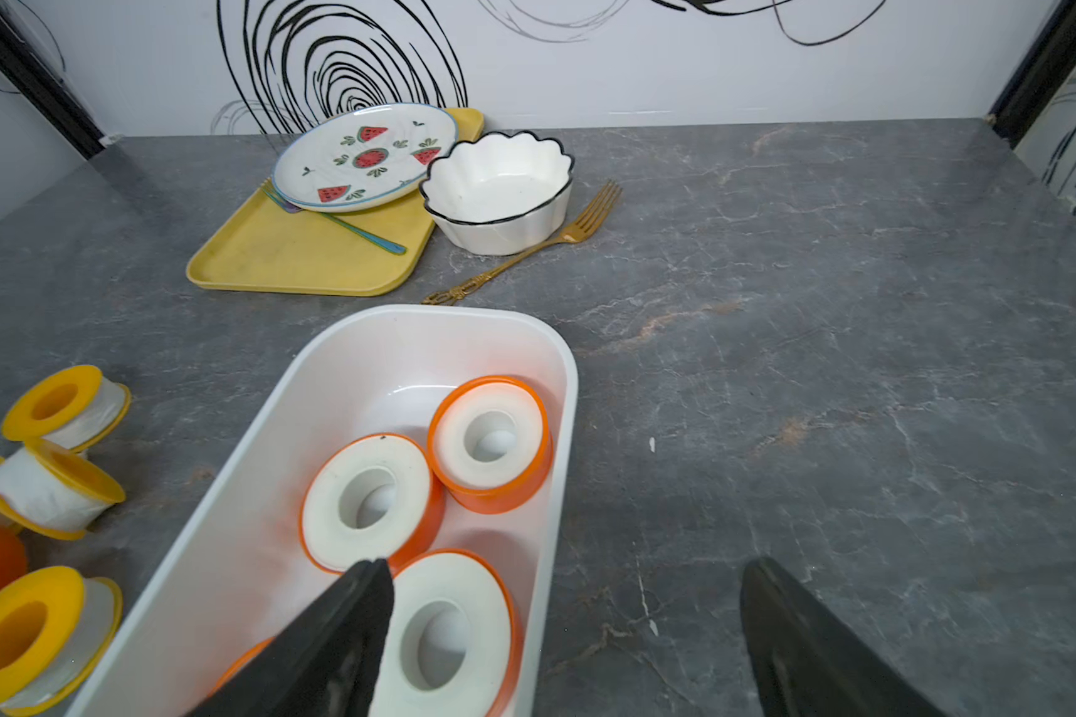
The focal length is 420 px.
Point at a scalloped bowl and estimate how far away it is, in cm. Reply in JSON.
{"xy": [495, 188], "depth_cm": 42.6}
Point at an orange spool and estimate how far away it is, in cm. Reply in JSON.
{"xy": [499, 499], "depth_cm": 22.7}
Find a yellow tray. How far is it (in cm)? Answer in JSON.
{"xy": [273, 251], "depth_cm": 41.1}
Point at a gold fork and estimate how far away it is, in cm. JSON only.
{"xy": [583, 227], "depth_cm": 38.9}
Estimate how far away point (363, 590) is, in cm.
8.3
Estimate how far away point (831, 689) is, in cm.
6.5
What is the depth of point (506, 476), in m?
0.23
